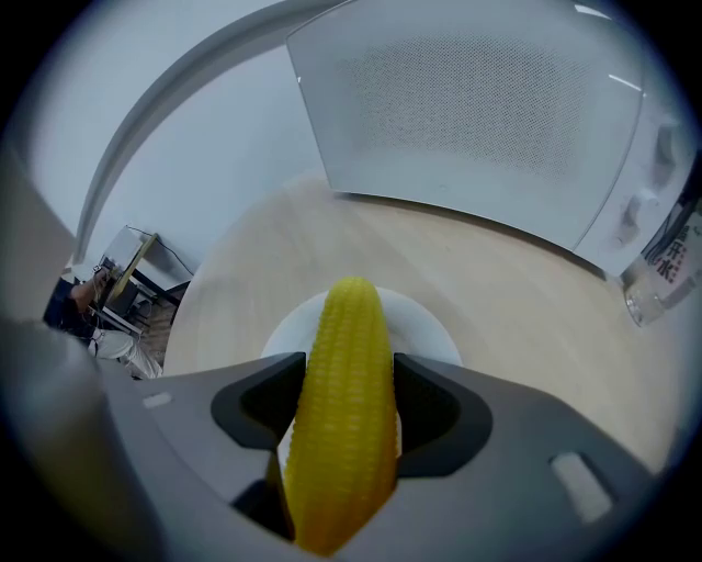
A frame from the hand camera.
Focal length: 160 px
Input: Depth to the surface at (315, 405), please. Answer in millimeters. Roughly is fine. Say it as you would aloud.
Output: Sixty-three millimetres.
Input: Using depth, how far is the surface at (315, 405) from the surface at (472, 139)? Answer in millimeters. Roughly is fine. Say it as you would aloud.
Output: Two hundred thirty-five millimetres.
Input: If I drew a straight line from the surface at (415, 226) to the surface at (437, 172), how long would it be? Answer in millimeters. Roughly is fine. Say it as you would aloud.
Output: Seventy millimetres.
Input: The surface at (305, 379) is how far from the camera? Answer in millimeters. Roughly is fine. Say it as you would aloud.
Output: Seventy-six millimetres.
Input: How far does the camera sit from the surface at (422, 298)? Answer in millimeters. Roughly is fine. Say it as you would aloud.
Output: One hundred forty-three millimetres.
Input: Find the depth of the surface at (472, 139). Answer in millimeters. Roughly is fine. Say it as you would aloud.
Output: One hundred eleven millimetres.
